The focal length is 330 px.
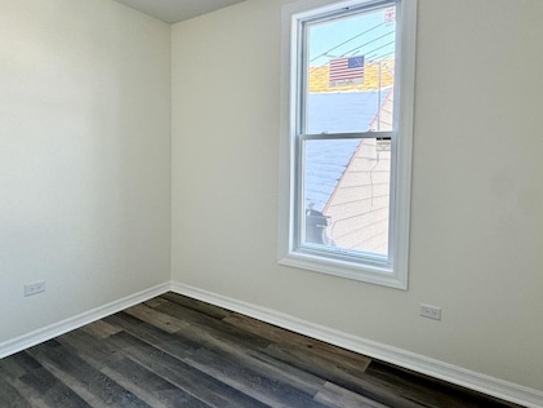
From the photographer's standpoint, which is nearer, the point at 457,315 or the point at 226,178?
the point at 457,315

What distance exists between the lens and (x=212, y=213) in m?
3.16

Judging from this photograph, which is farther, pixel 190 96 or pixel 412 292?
pixel 190 96

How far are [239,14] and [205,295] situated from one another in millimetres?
2603

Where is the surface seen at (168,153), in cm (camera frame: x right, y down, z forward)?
(-105, -54, 337)

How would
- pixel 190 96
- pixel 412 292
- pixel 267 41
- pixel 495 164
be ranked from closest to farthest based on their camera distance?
1. pixel 495 164
2. pixel 412 292
3. pixel 267 41
4. pixel 190 96

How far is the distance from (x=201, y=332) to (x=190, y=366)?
0.42 meters

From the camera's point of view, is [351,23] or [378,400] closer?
[378,400]

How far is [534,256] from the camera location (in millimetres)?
1768

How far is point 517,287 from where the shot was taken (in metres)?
1.83

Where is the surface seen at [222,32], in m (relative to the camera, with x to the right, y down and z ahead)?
(-0.44, -1.56, 2.87)

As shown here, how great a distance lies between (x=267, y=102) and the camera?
2.69m

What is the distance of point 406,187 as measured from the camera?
6.95 feet

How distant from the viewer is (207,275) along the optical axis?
326 cm

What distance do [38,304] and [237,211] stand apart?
5.37ft

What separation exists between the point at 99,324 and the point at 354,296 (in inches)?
81.6

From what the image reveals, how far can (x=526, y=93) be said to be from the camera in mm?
1691

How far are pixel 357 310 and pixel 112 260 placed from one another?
2135mm

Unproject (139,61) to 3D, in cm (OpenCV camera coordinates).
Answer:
(-122, -135, 301)

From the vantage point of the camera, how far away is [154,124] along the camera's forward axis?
320cm

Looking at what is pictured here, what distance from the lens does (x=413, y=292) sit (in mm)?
2176

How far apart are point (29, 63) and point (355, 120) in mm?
2404

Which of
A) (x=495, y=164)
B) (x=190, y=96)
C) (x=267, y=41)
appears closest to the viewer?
(x=495, y=164)
